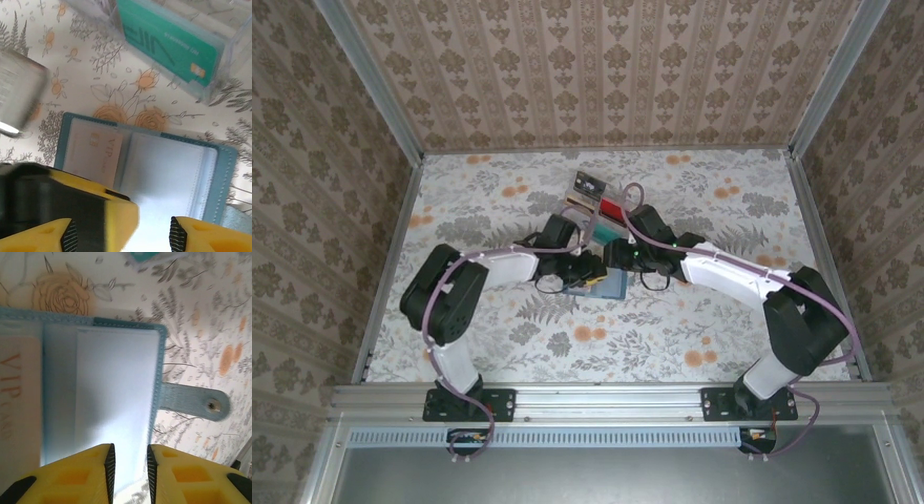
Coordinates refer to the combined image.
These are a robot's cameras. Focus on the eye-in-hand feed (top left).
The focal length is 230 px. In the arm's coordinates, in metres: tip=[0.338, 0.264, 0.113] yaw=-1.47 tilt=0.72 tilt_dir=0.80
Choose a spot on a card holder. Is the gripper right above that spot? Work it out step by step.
Card holder: pixel (166, 170)
Going straight down, the gripper lands at: (180, 196)
Gap right in the picture ≈ -0.010 m
Gap up in the picture ≈ 0.020 m
Picture right, in the arm's axes = (cos(yaw), sin(yaw)) = (cos(-1.47), sin(-1.47)) = (0.101, -0.995)
Picture up, in the arm's axes = (-sin(yaw), cos(yaw)) = (0.995, 0.101)
Move = gap right × picture right + gap up × picture up = -0.010 × (0.101, -0.995) + 0.020 × (0.995, 0.101) = (0.019, 0.012) m
New position = tip + move = (0.338, 0.264) + (0.019, 0.012) = (0.357, 0.276) m
Distance to move = √(0.019² + 0.012²) = 0.022 m
Lined up (within 0.02 m)? 0.022 ≥ 0.02, so no
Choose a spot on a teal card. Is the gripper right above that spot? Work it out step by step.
Teal card: pixel (166, 47)
Going straight down, the gripper lands at: (180, 196)
Gap right in the picture ≈ 0.002 m
Gap up in the picture ≈ 0.105 m
Picture right, in the arm's axes = (cos(yaw), sin(yaw)) = (cos(-1.47), sin(-1.47)) = (0.101, -0.995)
Picture up, in the arm's axes = (-sin(yaw), cos(yaw)) = (0.995, 0.101)
Move = gap right × picture right + gap up × picture up = 0.002 × (0.101, -0.995) + 0.105 × (0.995, 0.101) = (0.105, 0.009) m
New position = tip + move = (0.338, 0.264) + (0.105, 0.009) = (0.443, 0.273) m
Distance to move = √(0.105² + 0.009²) = 0.105 m
Lined up (within 0.02 m)? 0.105 ≥ 0.02, so no
